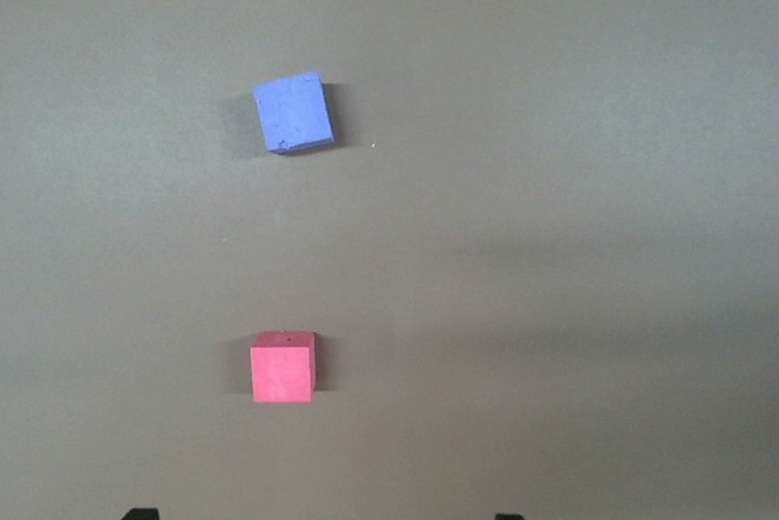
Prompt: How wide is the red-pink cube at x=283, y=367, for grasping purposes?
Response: ~0.066 metres.

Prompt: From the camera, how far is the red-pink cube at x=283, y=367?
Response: ~0.574 metres.

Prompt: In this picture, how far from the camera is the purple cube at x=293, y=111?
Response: ~0.512 metres.

